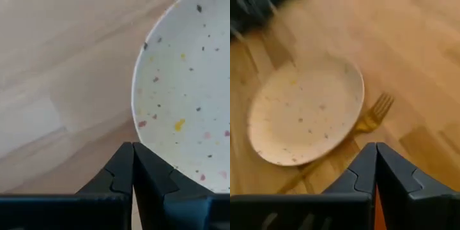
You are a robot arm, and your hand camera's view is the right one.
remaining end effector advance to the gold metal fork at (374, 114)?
Approx. 182 millimeters
